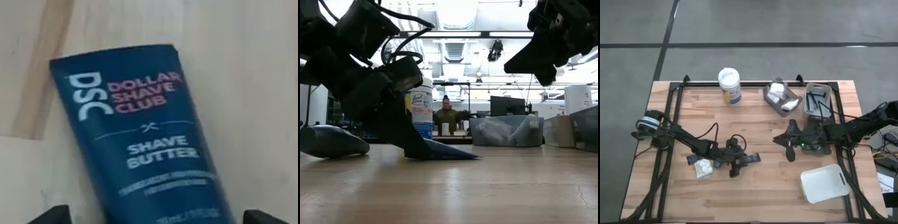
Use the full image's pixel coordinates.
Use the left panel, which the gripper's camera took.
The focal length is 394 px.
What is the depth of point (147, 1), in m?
0.157
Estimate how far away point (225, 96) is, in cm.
13.8
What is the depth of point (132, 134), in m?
0.100
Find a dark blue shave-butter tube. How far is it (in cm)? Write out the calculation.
Location: (147, 165)
Endpoints: (106, 220), (219, 181)
Size in pixels = sqrt((219 - 106)^2 + (220 - 181)^2) = 120 px
True size ≈ 3.0 cm
Distance = focal length * true size / size in pixels = 394 * 3.0 / 120 = 9.8 cm
